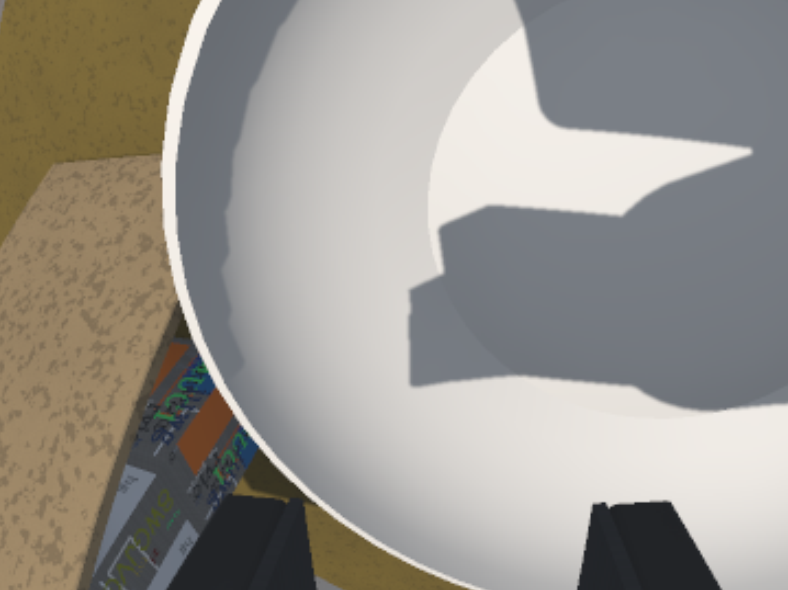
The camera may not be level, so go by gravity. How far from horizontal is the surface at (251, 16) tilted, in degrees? 78 degrees
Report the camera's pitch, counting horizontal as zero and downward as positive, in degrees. 50 degrees
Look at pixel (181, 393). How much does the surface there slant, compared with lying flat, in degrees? 90 degrees
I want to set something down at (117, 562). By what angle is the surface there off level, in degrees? 90 degrees
